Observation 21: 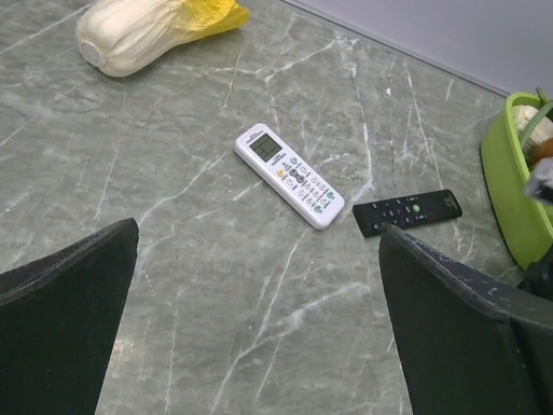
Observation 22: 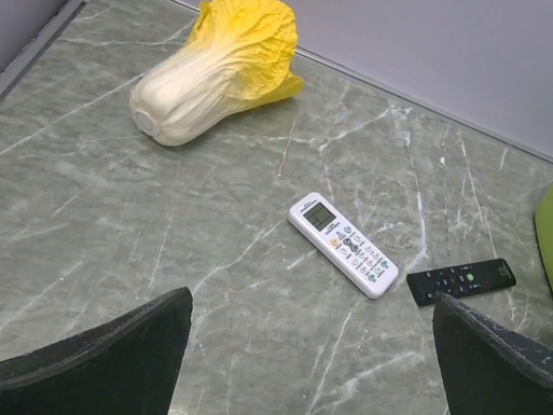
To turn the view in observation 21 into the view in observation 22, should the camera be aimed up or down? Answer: Up.
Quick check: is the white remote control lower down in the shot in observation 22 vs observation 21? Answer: Yes.
